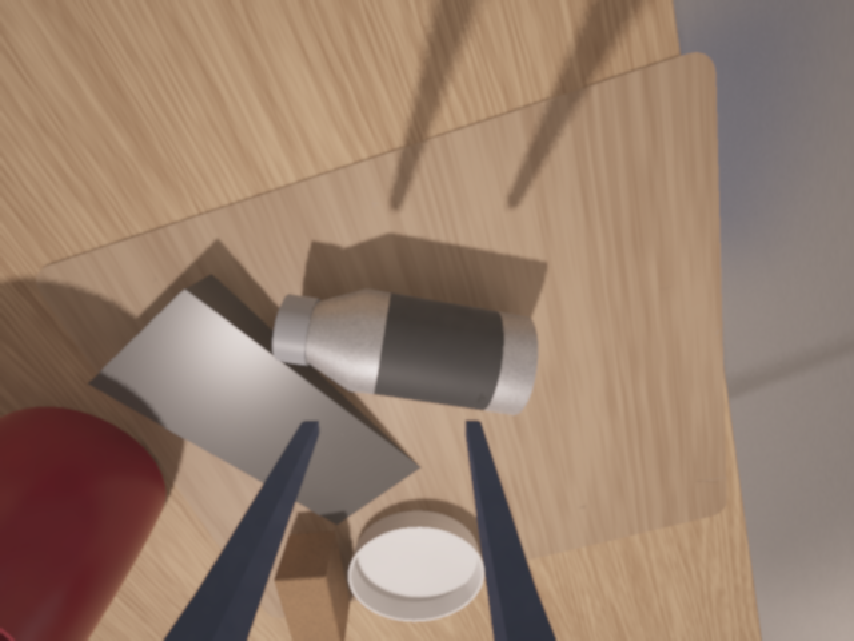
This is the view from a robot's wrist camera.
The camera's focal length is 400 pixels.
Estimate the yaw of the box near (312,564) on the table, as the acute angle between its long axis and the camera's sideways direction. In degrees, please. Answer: ~86 degrees
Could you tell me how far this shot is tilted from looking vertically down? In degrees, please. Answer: ~22 degrees
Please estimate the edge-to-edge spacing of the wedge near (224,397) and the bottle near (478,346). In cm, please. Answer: ~0.7 cm
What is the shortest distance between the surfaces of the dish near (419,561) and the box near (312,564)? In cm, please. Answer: ~0.7 cm
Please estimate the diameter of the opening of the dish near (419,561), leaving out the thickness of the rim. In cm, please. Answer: ~8.3 cm
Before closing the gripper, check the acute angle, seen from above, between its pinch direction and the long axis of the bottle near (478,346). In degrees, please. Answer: ~11 degrees
